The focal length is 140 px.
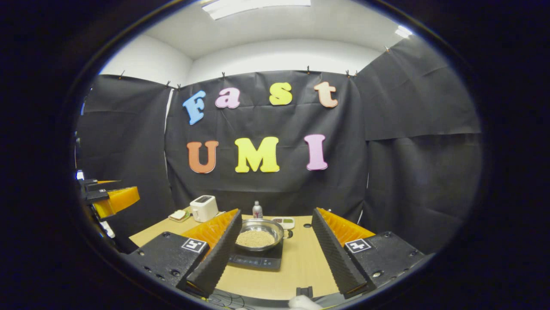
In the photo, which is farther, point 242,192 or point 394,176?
point 242,192

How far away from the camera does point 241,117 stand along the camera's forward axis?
1116mm

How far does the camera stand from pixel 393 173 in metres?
0.68

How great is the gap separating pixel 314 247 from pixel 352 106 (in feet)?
3.95

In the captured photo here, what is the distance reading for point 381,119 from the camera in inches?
30.02

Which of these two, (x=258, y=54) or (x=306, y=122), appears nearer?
(x=306, y=122)

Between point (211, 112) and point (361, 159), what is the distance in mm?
1375

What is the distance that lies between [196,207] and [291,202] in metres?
0.72

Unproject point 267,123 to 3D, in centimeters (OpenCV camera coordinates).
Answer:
(-6.7, -33.0, 110.2)

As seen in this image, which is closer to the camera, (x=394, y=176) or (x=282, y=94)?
(x=394, y=176)

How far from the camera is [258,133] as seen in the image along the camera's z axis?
1.11 meters

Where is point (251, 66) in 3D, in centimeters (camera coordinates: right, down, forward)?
(-26.4, -113.9, 116.0)

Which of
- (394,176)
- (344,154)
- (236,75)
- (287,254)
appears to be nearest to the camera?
(287,254)

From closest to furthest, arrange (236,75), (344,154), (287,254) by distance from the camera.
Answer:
(287,254) → (344,154) → (236,75)

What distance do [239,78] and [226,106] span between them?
1.224 ft

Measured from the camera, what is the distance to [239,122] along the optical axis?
111.8cm

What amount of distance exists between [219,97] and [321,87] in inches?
37.29

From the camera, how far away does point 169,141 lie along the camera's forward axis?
1071 millimetres

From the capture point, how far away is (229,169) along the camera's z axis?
1098mm

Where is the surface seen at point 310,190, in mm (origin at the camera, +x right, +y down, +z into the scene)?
(270, 273, 1045)

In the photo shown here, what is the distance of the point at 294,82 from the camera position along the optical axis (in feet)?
3.57

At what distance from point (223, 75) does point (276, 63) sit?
0.58 meters

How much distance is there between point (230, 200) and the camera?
3.564 ft
